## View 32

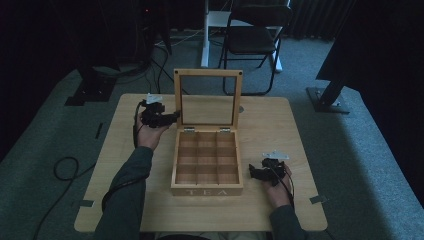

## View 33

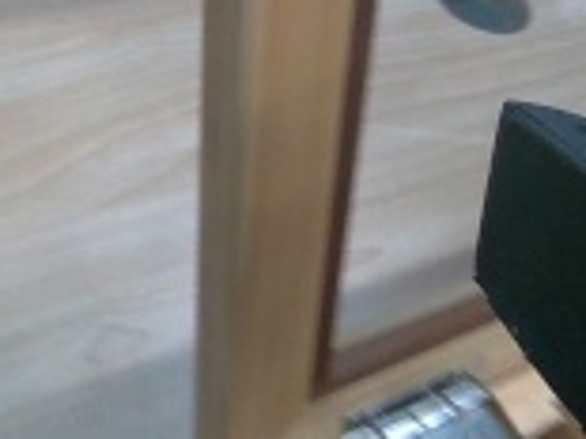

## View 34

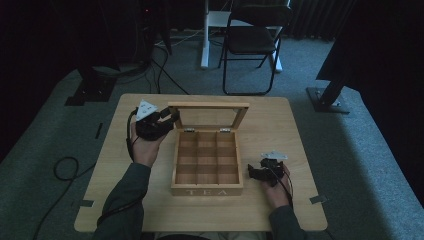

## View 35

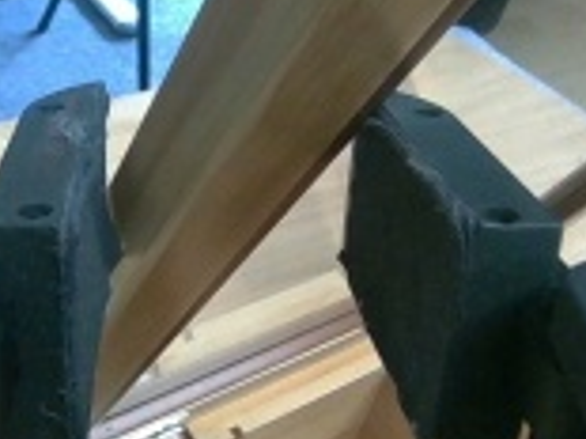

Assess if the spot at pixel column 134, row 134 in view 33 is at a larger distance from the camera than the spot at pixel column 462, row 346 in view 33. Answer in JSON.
{"value": true}

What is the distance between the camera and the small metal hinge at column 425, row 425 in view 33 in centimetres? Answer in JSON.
{"value_cm": 18.8}

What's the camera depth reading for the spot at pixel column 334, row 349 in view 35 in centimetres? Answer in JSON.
{"value_cm": 29.8}

